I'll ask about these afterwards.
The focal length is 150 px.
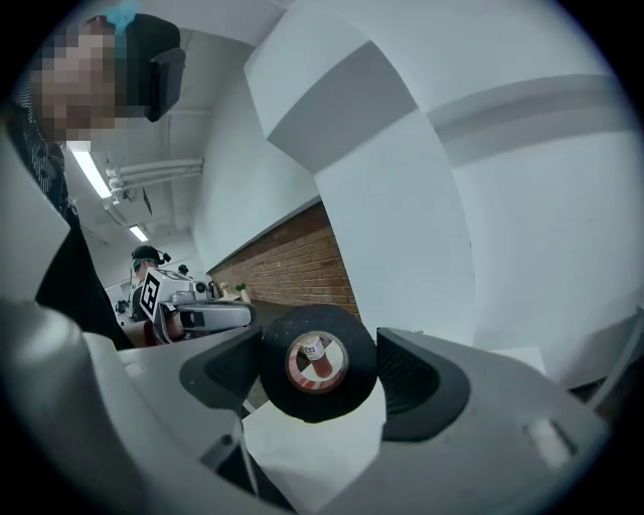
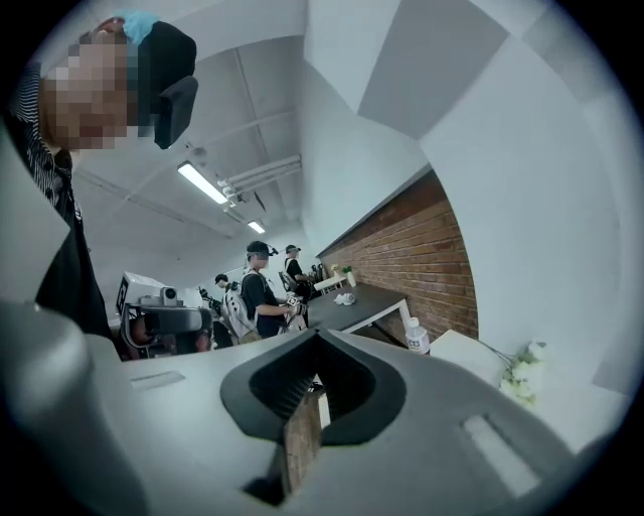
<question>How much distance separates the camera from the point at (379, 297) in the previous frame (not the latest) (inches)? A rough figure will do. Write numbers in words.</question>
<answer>twenty inches</answer>
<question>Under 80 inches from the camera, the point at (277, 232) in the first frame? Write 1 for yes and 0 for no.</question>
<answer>1</answer>
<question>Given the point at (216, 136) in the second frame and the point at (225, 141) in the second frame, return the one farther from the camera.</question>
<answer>the point at (225, 141) in the second frame</answer>
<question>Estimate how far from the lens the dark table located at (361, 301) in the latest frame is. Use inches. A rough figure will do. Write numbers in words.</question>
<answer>forty-nine inches</answer>
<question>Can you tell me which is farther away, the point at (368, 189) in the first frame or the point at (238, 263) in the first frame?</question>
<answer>the point at (238, 263) in the first frame</answer>
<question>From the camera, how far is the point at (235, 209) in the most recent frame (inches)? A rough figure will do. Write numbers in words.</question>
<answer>ninety-seven inches</answer>
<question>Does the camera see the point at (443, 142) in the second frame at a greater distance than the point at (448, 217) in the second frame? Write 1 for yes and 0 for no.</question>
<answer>0</answer>
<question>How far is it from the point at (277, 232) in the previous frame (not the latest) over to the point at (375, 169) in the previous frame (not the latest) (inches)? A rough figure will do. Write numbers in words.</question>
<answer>thirty-one inches</answer>
